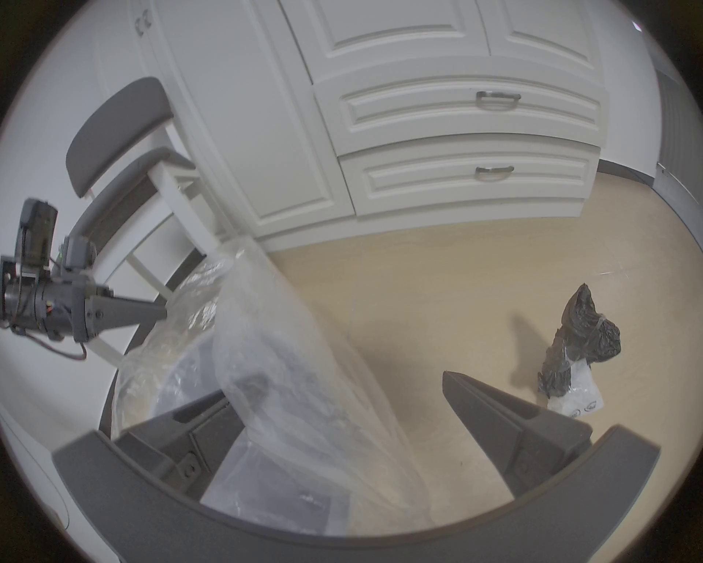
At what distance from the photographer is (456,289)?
38.8 cm

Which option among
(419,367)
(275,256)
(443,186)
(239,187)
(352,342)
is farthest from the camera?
(275,256)

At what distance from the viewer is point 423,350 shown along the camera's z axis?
326mm

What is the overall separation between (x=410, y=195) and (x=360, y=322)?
36.2 cm

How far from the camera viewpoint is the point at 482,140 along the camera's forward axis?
1.077ft

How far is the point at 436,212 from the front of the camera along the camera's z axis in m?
0.516

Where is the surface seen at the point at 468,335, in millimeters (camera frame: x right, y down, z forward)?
(220, 100, 314)

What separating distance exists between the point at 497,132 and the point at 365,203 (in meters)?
0.391

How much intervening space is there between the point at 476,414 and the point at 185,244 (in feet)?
4.305

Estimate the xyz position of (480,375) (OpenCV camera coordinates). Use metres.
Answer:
(0.216, 0.156, 0.262)

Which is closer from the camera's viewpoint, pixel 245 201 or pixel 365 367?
pixel 365 367

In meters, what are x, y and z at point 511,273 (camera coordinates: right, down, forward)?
(0.375, -0.021, 0.363)

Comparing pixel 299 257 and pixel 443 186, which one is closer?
pixel 443 186

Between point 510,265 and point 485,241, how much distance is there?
10.3cm

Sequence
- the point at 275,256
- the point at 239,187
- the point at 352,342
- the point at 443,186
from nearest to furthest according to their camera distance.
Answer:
the point at 352,342 < the point at 443,186 < the point at 239,187 < the point at 275,256

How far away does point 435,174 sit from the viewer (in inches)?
16.77

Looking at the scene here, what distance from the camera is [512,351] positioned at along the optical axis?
0.869ft

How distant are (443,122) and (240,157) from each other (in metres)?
0.540

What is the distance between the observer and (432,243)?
1.665 feet

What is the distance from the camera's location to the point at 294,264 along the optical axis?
63.5 cm

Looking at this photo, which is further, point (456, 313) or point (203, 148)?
point (203, 148)

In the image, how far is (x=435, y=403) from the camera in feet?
0.851

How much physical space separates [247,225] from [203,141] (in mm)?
329
